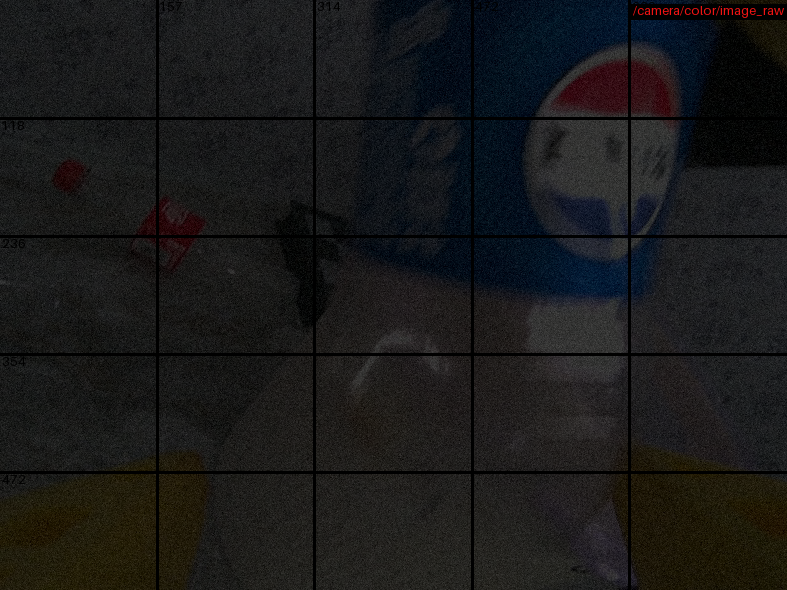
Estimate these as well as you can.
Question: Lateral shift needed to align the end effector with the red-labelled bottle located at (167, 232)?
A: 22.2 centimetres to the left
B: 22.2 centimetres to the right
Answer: A: 22.2 centimetres to the left

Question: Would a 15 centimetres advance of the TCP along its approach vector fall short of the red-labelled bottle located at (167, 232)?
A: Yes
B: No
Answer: A: Yes

